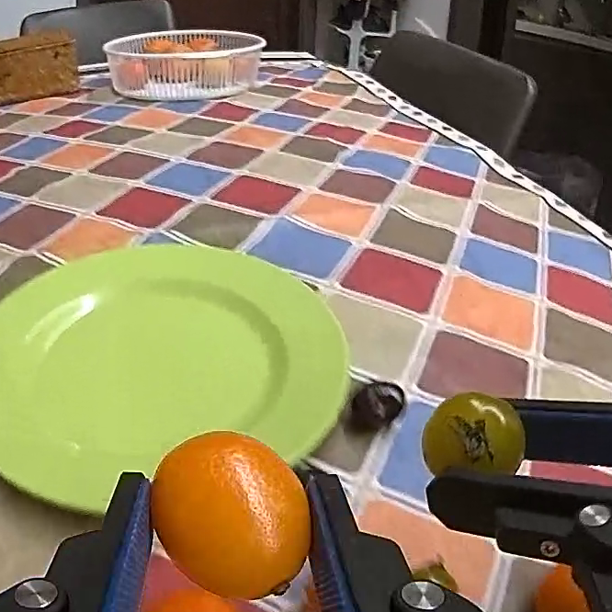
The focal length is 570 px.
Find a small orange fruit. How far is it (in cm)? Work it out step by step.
Pixel: (232, 515)
Endpoints: (165, 548), (300, 481)
Span in the image = √((300 - 165)² + (548 - 481)²) = 151 px
Physical span ≈ 3.1 cm
Distance = focal length · physical span / span in the image = 570 · 3.1 / 151 = 11.7 cm
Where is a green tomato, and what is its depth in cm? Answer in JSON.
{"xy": [476, 433], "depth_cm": 13.6}
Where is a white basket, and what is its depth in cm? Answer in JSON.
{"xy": [216, 72], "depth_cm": 77.8}
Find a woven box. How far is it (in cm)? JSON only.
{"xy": [22, 67], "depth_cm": 77.6}
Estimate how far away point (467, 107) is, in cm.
67.5
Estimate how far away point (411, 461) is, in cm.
26.8
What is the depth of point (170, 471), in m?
0.12
